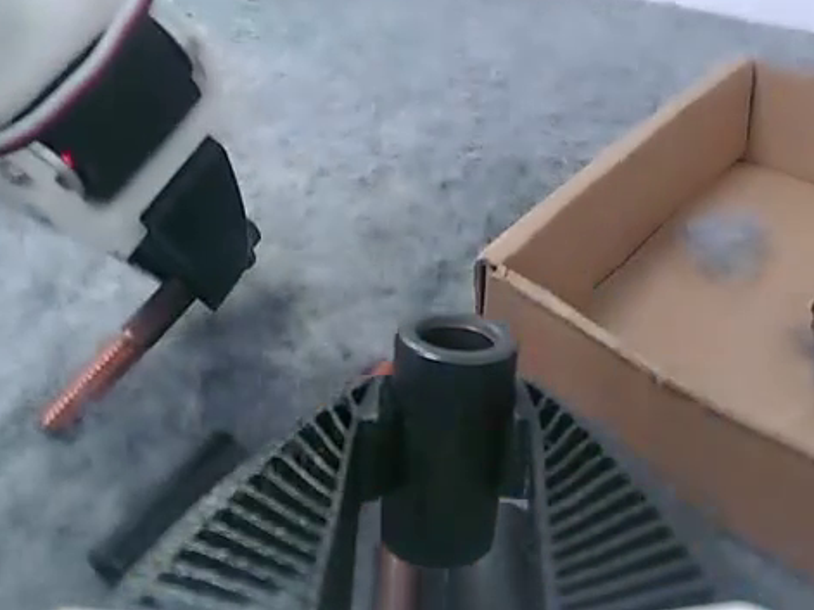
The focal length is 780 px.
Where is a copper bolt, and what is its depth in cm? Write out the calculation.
Pixel: (173, 298)
Edge pixels: (47, 429), (184, 286)
Apparent span = √((184 − 47)² + (429 − 286)²) = 198 px
Physical span ≈ 4.8 cm
Distance = focal length × physical span / apparent span = 780 × 4.8 / 198 = 18.9 cm
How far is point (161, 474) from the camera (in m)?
0.182
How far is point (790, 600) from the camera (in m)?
0.158
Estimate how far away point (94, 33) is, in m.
0.149
